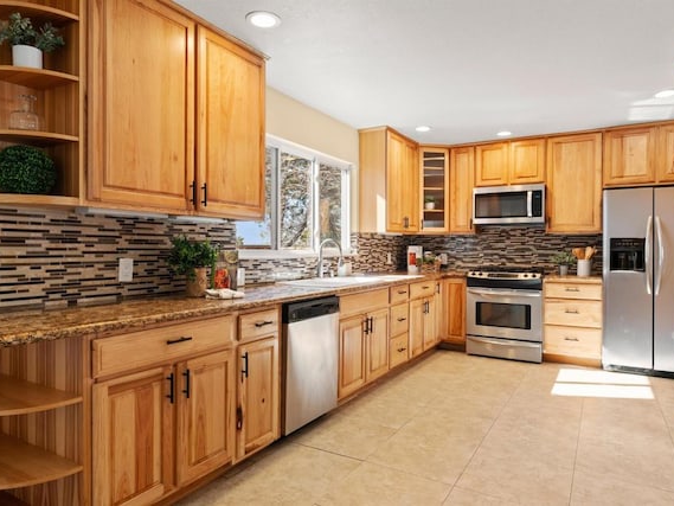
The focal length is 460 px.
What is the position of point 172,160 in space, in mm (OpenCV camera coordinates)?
(-835, -469, 2344)

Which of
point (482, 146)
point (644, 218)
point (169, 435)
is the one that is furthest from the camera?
point (482, 146)

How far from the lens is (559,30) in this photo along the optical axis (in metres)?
2.57

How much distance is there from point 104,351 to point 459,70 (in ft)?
8.99

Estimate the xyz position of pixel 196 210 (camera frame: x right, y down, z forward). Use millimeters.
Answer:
(-763, -231, 2501)

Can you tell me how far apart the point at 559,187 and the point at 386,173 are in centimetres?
185

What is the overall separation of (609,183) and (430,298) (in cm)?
210

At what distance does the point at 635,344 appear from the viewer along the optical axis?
4.31m

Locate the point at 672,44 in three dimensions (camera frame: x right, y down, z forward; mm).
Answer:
(1956, -1217, 2739)

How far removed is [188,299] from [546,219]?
3.95m

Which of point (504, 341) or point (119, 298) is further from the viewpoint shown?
point (504, 341)

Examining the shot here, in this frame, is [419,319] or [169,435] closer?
[169,435]

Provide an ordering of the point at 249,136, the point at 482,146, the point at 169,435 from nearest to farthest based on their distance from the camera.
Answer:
the point at 169,435
the point at 249,136
the point at 482,146

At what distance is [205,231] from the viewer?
2988mm

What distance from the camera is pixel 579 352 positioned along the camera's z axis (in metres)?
4.62

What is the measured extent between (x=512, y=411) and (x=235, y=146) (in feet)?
8.61

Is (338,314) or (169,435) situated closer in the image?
(169,435)

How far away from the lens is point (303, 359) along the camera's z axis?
280 centimetres

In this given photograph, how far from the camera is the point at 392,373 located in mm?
4234

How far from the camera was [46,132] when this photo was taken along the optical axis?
199 centimetres

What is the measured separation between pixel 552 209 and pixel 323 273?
2587 mm

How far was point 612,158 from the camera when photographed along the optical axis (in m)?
4.64

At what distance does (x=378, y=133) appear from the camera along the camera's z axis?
4.70 m
